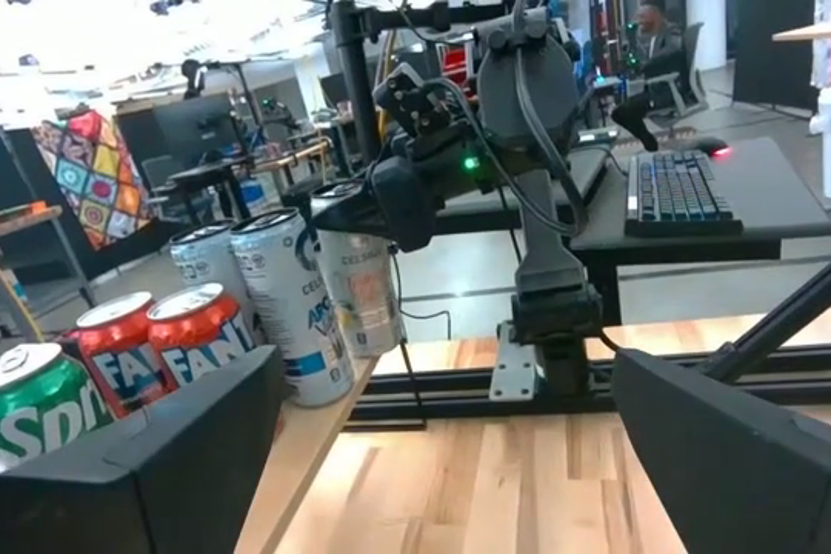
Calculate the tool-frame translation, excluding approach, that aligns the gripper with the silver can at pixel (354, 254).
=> 2.1 inches left, then 2.7 inches down
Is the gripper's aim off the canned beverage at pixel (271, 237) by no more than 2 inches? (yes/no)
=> No
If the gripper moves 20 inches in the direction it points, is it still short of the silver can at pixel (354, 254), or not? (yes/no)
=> No
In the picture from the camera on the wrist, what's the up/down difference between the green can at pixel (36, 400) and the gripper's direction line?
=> 4.3 inches down
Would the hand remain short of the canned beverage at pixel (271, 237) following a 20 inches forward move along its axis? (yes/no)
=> No
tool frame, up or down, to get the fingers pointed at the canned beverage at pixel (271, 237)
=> Down
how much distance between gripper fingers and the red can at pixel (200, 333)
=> ~10.6 inches
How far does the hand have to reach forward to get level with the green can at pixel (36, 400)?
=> ~6.0 inches
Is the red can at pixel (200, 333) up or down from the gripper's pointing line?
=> Down
